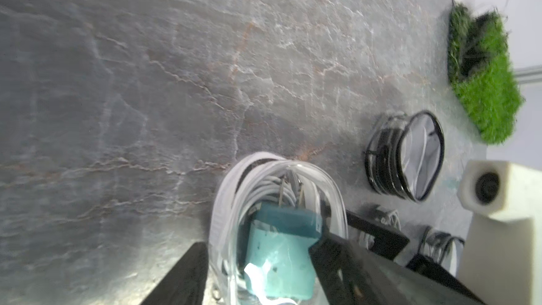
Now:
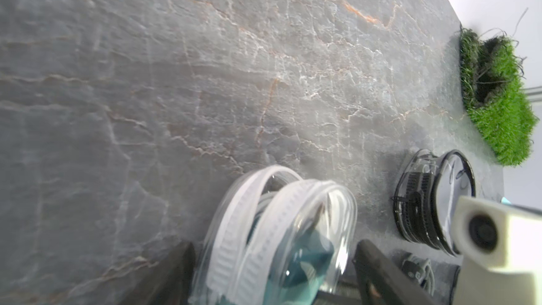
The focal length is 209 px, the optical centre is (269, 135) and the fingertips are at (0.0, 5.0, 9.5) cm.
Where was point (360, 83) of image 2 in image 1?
[338, 40]
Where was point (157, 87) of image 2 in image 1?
[136, 14]
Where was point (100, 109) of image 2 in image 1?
[84, 25]
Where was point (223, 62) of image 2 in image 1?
[199, 0]
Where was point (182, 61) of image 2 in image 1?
out of view
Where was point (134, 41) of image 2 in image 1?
out of view
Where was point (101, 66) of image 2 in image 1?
out of view
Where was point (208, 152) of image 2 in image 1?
[183, 80]
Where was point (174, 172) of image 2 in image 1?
[153, 91]
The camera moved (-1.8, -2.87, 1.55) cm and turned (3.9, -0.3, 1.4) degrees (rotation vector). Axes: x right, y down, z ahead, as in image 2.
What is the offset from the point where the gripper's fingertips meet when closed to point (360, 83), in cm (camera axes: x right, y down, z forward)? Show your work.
Match in image 1: (338, 40)
Lens distortion: small, but non-square pixels can throw off triangulation
Depth by eye ≈ 19.2 cm
Right of the camera ≈ 8.4 cm
Down from the camera ≈ -4.5 cm
Offset = (right, down, depth) − fingertips = (8.4, -4.5, 19.2) − (0.0, 5.0, 9.5) = (8.4, -9.5, 9.7) cm
Between the fingers? no
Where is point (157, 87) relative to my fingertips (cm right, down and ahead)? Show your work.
Match in image 1: (136, 14)
Lens distortion: small, but non-square pixels can throw off triangulation
Depth by eye ≈ 9.6 cm
Right of the camera = (x − centre x) × depth / focal length = (157 − 269) × 9.6 / 209 = -5.1 cm
Down from the camera = (y − centre y) × depth / focal length = (87 − 135) × 9.6 / 209 = -2.2 cm
Offset = (right, down, depth) − fingertips = (-5.1, -2.2, 9.6) − (0.0, 5.0, 9.5) = (-5.1, -7.2, 0.1) cm
Between the fingers? no
